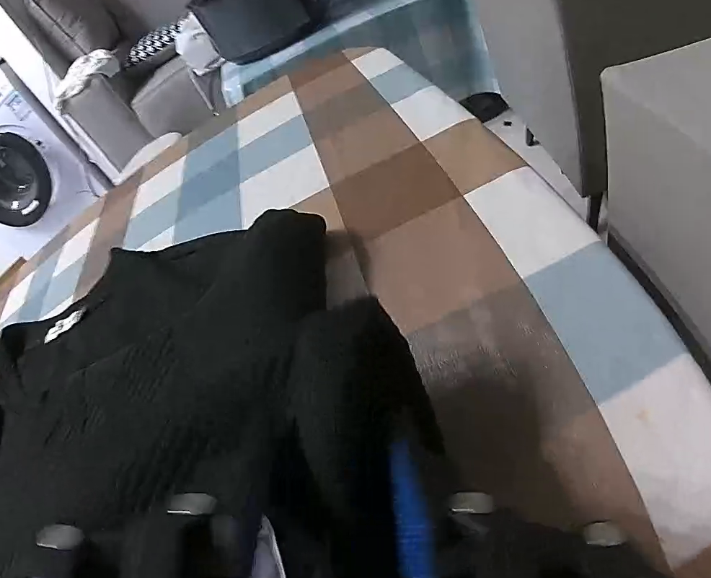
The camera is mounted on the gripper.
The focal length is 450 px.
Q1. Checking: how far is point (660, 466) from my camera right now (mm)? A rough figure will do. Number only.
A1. 118

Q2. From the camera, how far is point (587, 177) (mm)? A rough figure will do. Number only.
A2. 610

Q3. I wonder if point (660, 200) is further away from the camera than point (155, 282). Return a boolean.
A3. false

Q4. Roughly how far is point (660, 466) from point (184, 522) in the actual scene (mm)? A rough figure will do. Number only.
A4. 149

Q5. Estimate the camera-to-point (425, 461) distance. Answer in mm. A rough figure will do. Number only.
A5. 91

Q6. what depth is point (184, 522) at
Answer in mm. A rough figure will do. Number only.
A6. 68

